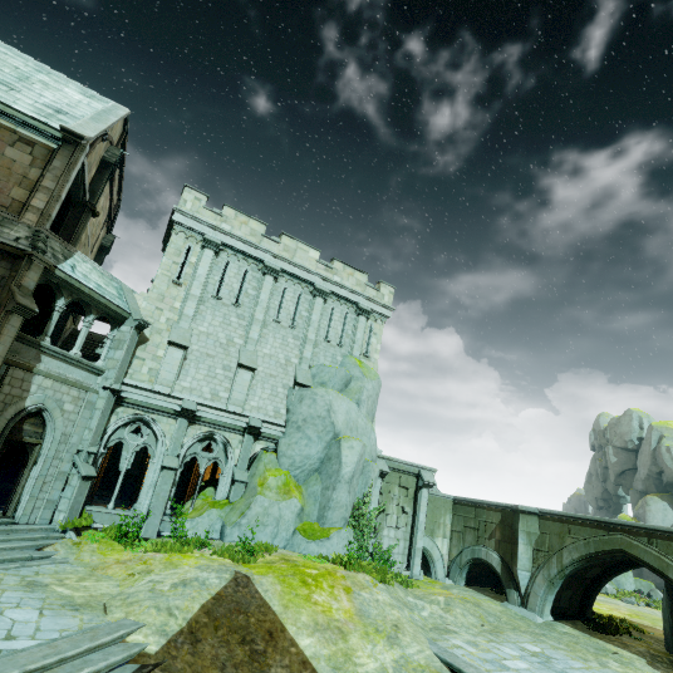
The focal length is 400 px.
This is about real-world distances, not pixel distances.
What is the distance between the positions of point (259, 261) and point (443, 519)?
19.0 metres

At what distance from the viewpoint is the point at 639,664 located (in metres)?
14.5

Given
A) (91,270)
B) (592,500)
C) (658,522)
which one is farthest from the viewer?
(592,500)

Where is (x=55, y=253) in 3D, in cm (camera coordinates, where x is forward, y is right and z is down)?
(1499, -1044, -308)

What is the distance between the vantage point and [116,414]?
17.0m

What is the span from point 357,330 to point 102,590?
1727 centimetres

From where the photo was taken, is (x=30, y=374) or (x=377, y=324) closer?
(x=30, y=374)

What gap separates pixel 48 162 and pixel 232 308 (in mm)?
9431

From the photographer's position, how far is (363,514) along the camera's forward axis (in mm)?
18900

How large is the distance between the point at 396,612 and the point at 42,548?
1212 centimetres

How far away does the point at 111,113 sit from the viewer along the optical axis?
20.2m

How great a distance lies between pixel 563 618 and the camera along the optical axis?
19239 mm

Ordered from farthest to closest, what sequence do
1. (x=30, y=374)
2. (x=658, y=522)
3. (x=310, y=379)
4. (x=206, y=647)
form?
(x=658, y=522)
(x=310, y=379)
(x=30, y=374)
(x=206, y=647)

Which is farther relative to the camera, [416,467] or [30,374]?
[416,467]

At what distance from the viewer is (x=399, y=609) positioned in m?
13.8

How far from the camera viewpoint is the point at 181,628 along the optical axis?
955cm

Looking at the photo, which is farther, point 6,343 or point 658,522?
point 658,522

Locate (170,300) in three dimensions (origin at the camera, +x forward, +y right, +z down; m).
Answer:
(19.52, -8.10, -1.70)

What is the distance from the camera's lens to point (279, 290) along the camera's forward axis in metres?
22.7

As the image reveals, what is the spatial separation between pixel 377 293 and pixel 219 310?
10.3 m

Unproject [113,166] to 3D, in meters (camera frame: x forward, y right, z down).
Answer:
(20.95, -11.50, -8.72)

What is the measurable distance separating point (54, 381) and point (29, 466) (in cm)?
308

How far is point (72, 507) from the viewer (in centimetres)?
1482
